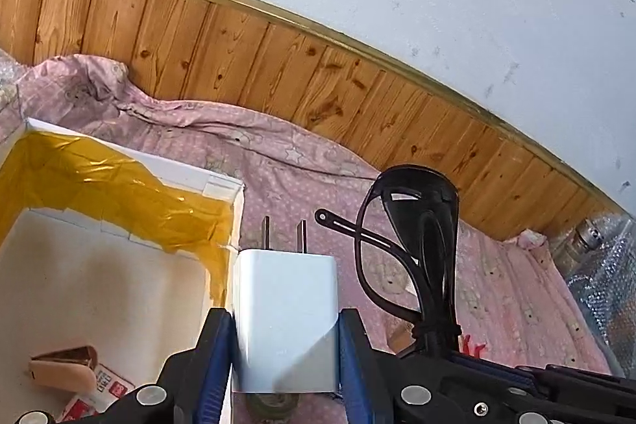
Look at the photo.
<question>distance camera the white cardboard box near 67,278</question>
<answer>34.8 cm</answer>
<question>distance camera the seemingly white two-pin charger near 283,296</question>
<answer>11.3 cm</answer>
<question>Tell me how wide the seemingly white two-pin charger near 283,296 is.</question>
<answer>2.9 cm</answer>
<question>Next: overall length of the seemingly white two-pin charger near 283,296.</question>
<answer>4.1 cm</answer>
